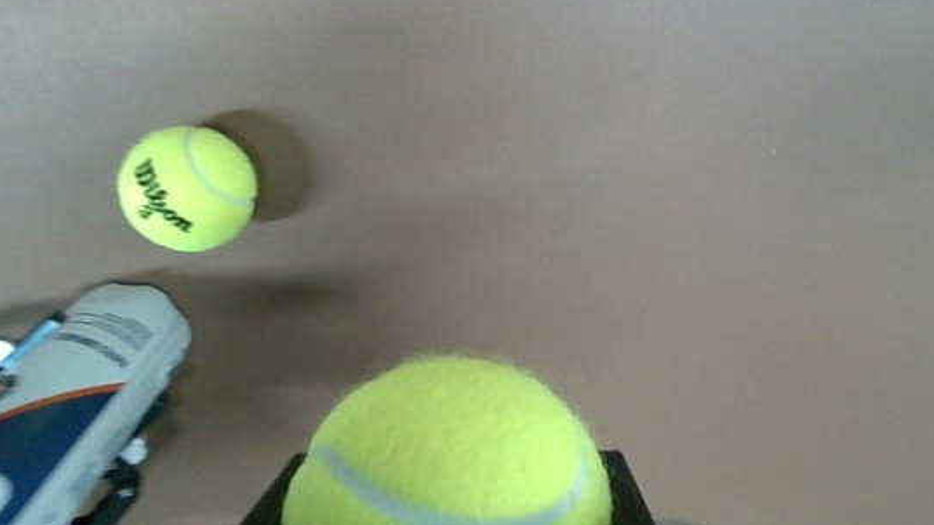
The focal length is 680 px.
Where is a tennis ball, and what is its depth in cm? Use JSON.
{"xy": [446, 515], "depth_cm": 11.2}
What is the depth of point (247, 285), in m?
0.425
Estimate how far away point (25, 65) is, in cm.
37.2
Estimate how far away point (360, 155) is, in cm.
38.9
